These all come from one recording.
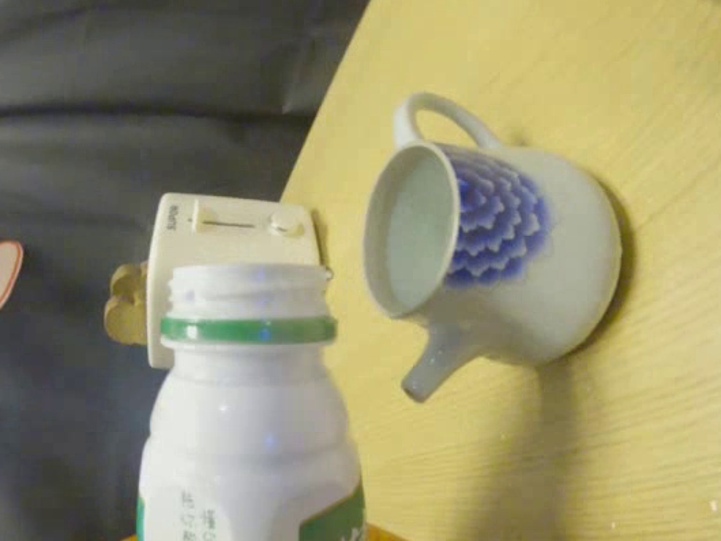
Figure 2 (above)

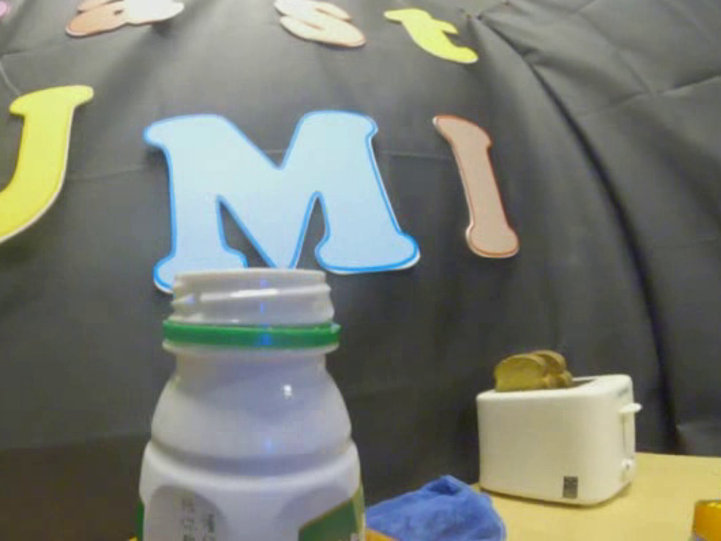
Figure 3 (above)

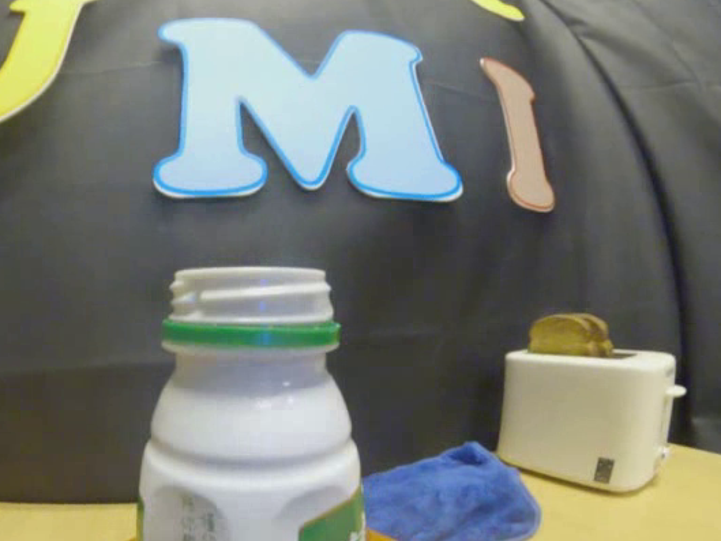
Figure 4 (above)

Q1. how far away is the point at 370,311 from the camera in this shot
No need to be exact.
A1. It's about 48 centimeters away.

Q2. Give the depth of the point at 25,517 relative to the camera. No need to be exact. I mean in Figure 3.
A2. Roughly 33 centimeters.

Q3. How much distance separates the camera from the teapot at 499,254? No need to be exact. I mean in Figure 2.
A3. 13 centimeters, roughly.

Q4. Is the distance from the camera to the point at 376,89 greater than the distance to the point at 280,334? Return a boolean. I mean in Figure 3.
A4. True

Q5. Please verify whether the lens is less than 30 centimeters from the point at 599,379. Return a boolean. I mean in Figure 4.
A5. False

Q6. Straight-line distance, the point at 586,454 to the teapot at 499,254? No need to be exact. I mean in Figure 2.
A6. I'd say 10 centimeters.

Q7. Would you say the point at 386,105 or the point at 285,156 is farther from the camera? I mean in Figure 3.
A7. The point at 386,105, I'd say.

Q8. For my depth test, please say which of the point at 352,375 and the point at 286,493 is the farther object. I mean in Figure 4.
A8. Looks like the point at 352,375.

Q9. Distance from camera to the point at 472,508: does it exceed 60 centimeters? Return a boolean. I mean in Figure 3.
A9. False

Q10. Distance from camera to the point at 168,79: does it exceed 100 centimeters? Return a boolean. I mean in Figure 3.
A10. False

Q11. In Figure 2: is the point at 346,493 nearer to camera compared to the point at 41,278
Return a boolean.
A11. True

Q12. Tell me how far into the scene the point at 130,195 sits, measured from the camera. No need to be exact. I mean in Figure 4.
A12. I'd say 39 centimeters.

